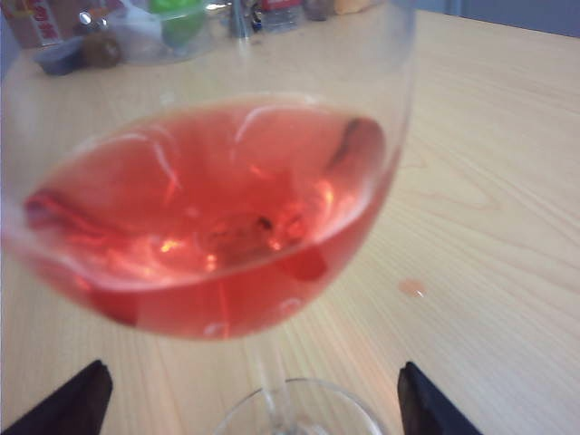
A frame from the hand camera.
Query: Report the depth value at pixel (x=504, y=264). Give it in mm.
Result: ~226 mm.
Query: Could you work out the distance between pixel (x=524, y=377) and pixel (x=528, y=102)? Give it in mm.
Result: ~304 mm.
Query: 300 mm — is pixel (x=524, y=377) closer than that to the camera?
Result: Yes.
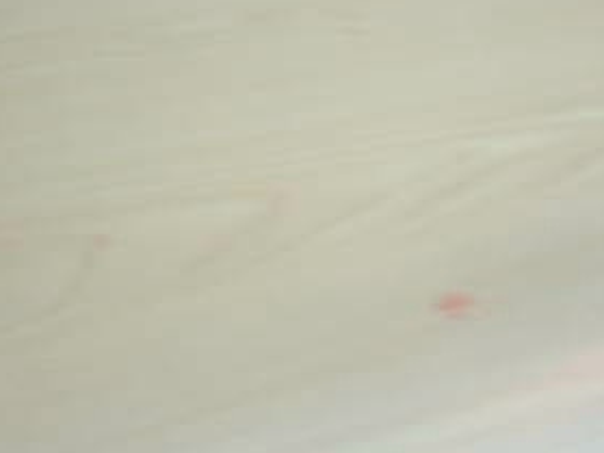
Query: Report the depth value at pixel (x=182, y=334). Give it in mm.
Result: ~331 mm.
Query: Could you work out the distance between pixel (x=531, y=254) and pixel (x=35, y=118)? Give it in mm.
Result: ~237 mm.
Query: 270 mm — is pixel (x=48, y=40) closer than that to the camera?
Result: No.
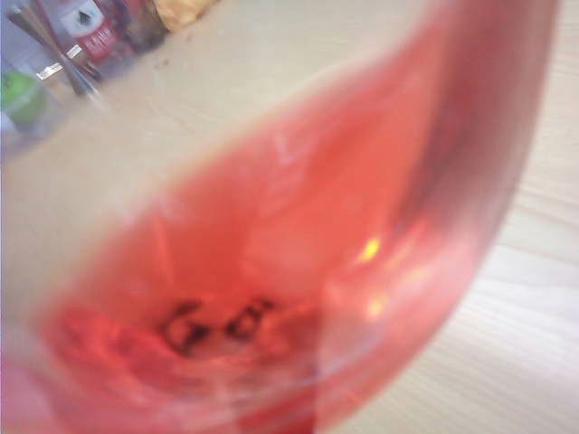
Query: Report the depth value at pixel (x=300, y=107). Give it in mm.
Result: ~406 mm.
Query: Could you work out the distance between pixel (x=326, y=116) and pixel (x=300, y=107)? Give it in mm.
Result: ~38 mm.
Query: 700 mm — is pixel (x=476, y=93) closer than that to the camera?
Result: Yes.
